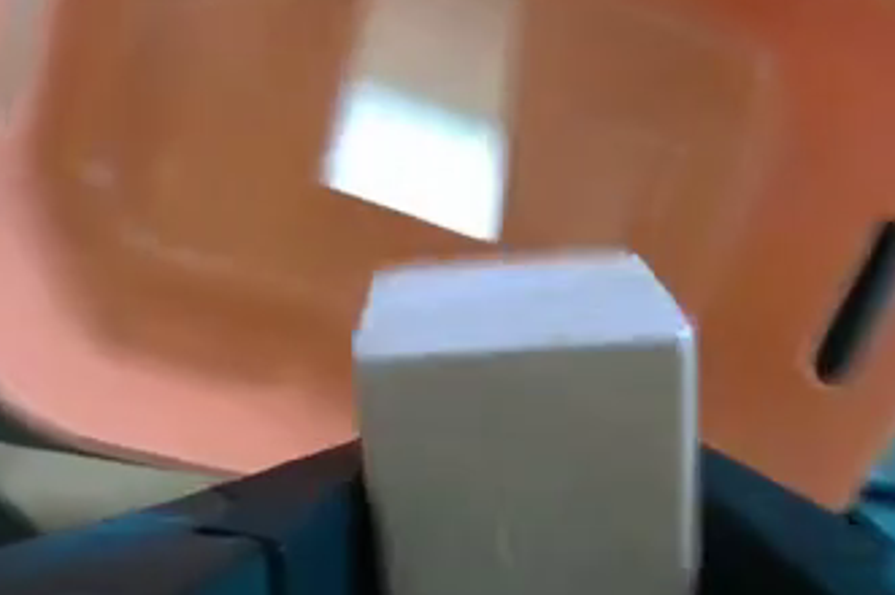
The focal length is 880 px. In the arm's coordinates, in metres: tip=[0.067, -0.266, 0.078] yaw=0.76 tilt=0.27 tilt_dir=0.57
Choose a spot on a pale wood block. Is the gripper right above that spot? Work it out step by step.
Pale wood block: at (525, 377)
Going straight down, the gripper lands at: (526, 481)
Error right in the image ≈ -0.010 m
Error up in the image ≈ 0.026 m
Image right, in the arm's axes = (cos(yaw), sin(yaw)) = (cos(0.76), sin(0.76)) = (0.725, 0.689)
Image up, in the arm's axes = (-sin(yaw), cos(yaw)) = (-0.689, 0.725)
Move = error right · image right + error up · image up = -0.010 · (0.725, 0.689) + 0.026 · (-0.689, 0.725) = (-0.025, 0.012) m
New position = tip + move = (0.067, -0.266) + (-0.025, 0.012) = (0.042, -0.254) m
Length of the move = √((-0.025)² + 0.012²) = 0.028 m
Lined up (within 0.02 m)? 0.028 ≥ 0.02, so no
